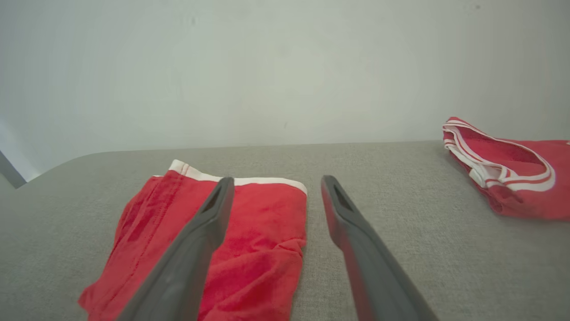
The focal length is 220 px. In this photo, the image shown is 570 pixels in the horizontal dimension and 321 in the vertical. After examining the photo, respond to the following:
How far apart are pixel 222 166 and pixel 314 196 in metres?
0.177

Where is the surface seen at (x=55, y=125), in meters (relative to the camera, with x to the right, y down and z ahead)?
(-0.838, -0.185, 0.762)

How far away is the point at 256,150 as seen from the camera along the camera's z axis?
0.415 m

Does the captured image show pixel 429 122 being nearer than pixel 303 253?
No

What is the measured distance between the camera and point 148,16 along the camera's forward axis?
0.504 m

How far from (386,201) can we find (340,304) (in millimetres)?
132

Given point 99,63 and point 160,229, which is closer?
point 160,229

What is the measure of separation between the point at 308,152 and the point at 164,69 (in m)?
0.465

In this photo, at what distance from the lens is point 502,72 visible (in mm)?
427

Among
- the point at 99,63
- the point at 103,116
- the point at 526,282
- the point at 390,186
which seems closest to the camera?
the point at 526,282

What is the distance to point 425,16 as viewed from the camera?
407 millimetres

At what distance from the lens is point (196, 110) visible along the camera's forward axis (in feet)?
1.993

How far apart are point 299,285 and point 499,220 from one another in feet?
0.687

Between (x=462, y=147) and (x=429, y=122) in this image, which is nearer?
(x=462, y=147)

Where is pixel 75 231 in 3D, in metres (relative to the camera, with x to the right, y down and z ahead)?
(-0.268, 0.070, 0.269)

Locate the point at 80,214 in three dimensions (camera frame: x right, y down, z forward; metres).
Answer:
(-0.286, 0.053, 0.297)

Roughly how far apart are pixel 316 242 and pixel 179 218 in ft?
0.435

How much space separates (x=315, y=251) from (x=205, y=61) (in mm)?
530

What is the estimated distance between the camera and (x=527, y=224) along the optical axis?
0.202 metres

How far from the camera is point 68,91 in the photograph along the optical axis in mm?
666

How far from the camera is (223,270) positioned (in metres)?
0.158

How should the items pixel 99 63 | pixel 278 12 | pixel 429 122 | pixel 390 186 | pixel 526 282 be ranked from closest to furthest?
1. pixel 526 282
2. pixel 390 186
3. pixel 278 12
4. pixel 429 122
5. pixel 99 63

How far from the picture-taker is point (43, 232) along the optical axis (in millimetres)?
276
